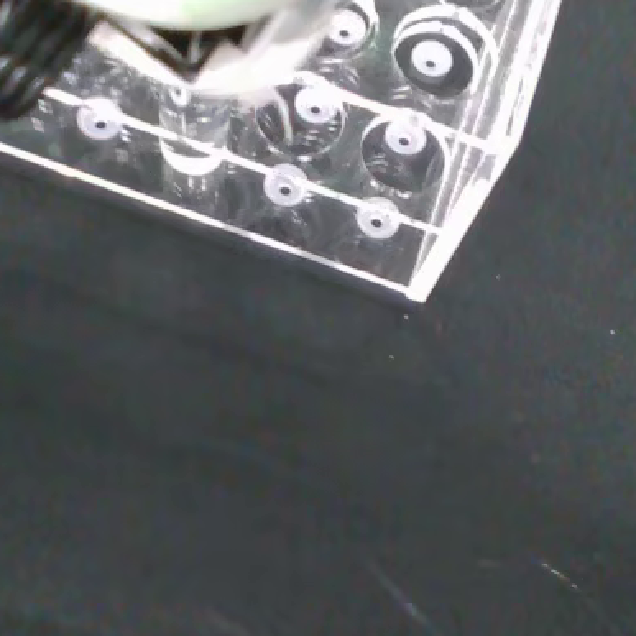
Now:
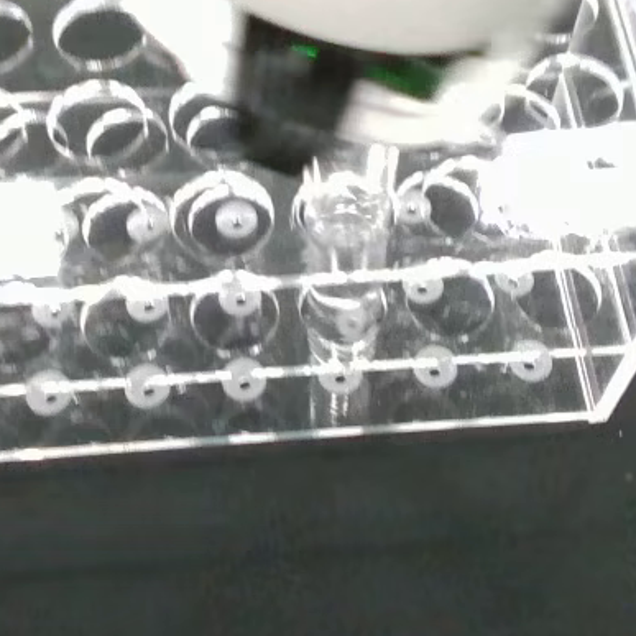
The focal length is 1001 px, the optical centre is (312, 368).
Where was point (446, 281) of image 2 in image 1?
[339, 112]
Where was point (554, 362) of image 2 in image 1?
[401, 228]
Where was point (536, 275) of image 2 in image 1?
[431, 141]
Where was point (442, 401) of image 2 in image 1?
[279, 221]
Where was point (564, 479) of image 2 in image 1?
[352, 336]
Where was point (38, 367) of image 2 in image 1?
out of view
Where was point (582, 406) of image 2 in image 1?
[404, 279]
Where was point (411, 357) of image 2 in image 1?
[269, 166]
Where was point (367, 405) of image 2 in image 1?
[206, 193]
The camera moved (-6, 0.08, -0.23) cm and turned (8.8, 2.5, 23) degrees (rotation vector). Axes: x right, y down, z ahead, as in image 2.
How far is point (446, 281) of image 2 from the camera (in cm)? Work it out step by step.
Same point in image 1: (339, 112)
Lens distortion: small
With the camera's turn undone = (339, 112) rotated by (-8.8, -2.5, -23) degrees = (227, 285)
Shift in x = 227 - 446 = -219 px
Pixels from centre = 227 - 312 = -85 px
Depth = (focal length * move right - pixels from centre * move ahead) / shift = (1001 * (-6) - (-85) * (-0.23)) / (-219) = (-6006 - 19.55) / (-219) = -6025.55 / (-219) = 27.5 cm
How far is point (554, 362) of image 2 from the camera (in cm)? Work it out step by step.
Same point in image 1: (401, 228)
Lens distortion: small
With the camera's turn undone = (401, 228) rotated by (-8.8, -2.5, -23) degrees = (327, 364)
Shift in x = 327 - 554 = -227 px
Pixels from centre = 327 - 312 = 15 px
Depth = (focal length * move right - pixels from centre * move ahead) / shift = (1001 * (-6) - 15 * (-0.23)) / (-227) = (-6006 - (-3.45)) / (-227) = -6002.55 / (-227) = 26.4 cm
